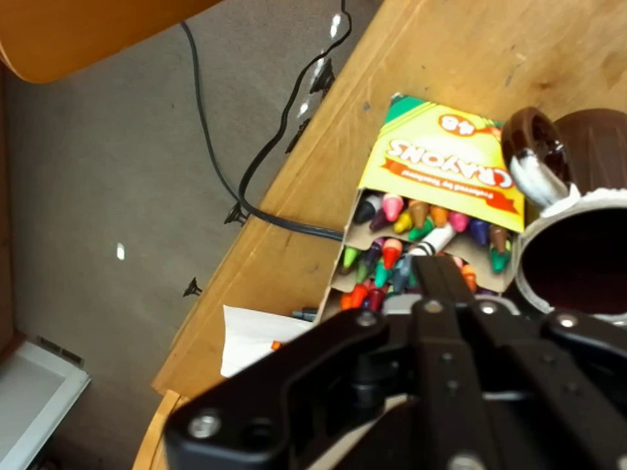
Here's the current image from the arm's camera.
The range from the camera to the dark brown mug at column 614, row 261 is 21 centimetres.
In camera coordinates, the white crayon at column 435, row 240 has a depth of 20 centimetres.
Relative to the camera, point column 481, row 307 sits at a depth of 13 centimetres.
The range from the camera to point column 24, row 354 is 293 centimetres.
